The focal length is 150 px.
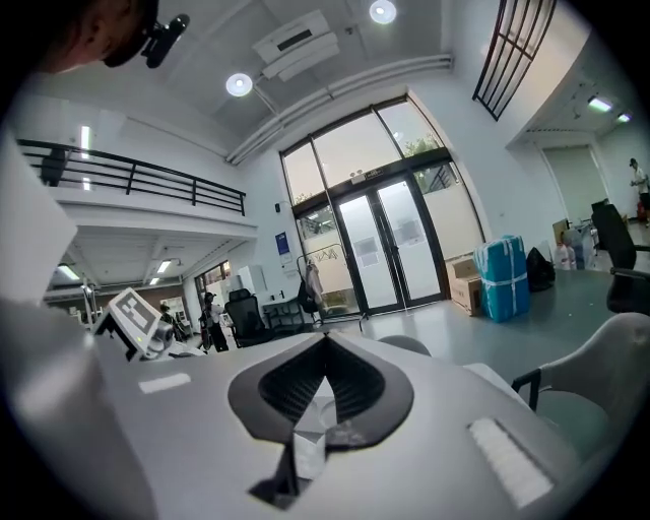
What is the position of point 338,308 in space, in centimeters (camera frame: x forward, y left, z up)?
(290.4, -20.9, -99.1)

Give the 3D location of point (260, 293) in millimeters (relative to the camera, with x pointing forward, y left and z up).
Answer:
(3097, 1448, -764)

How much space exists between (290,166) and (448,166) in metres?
3.319

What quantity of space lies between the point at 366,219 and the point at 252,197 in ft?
8.957

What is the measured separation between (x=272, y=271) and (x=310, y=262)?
2.976 feet

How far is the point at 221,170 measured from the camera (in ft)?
9.710

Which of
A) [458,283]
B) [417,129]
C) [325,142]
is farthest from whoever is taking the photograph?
[325,142]

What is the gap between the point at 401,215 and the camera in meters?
2.455

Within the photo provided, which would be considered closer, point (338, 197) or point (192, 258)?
point (338, 197)

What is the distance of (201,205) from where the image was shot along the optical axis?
2.389m

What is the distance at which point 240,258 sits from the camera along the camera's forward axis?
3.587 metres

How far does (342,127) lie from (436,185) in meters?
2.312

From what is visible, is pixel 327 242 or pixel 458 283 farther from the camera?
pixel 327 242

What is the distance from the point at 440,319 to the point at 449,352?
756 millimetres

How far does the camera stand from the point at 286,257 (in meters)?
3.045

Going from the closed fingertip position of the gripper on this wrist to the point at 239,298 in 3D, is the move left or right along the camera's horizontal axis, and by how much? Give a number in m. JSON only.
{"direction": "left", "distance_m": 1.329}

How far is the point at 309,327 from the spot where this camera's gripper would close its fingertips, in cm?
297.1

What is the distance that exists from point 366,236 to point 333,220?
712 mm

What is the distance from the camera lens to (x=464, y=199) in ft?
6.594

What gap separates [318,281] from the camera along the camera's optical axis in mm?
2846

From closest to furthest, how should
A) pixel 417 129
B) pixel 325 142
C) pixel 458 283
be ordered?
pixel 458 283, pixel 417 129, pixel 325 142

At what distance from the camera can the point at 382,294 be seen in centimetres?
262.8

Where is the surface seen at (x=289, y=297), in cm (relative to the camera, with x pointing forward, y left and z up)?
(304.7, 78.0, -81.4)

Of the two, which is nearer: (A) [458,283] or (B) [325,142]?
(A) [458,283]

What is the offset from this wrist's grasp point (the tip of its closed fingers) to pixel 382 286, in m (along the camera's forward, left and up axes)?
(2.521, -0.977, -0.473)

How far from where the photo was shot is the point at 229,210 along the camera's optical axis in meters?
2.979

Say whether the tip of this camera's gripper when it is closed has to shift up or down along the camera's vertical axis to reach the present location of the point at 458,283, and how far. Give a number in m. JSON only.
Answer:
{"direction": "down", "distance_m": 0.308}
